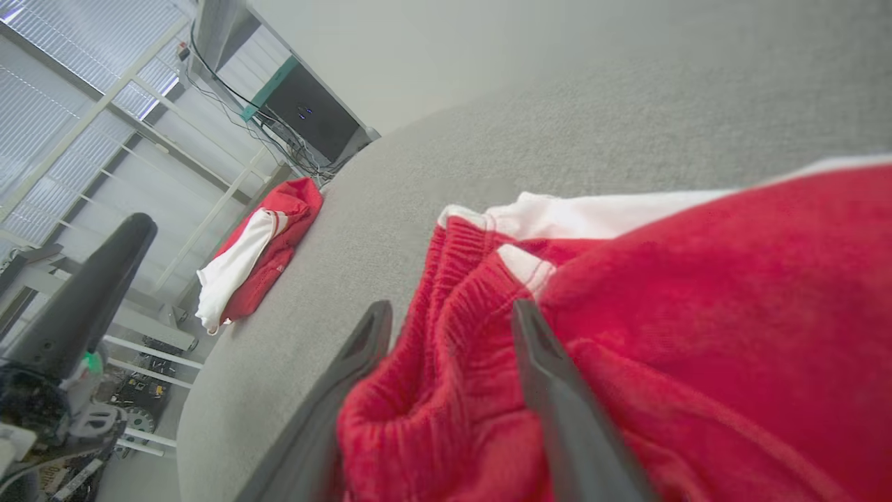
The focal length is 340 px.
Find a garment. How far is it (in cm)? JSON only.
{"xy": [240, 274], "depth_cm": 36.2}
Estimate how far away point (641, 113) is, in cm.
16.5
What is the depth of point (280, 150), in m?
2.079
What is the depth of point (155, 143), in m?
2.422
